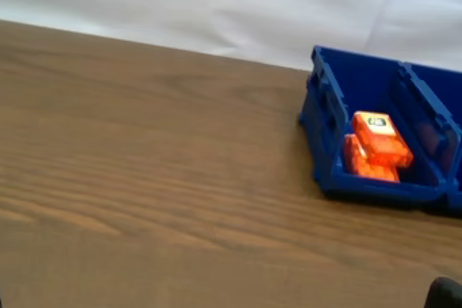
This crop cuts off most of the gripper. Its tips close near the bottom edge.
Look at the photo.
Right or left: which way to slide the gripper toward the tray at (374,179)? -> right
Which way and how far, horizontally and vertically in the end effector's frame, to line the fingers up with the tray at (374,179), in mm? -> right: 125 mm, then down: 116 mm
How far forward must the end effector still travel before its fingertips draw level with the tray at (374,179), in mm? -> 247 mm
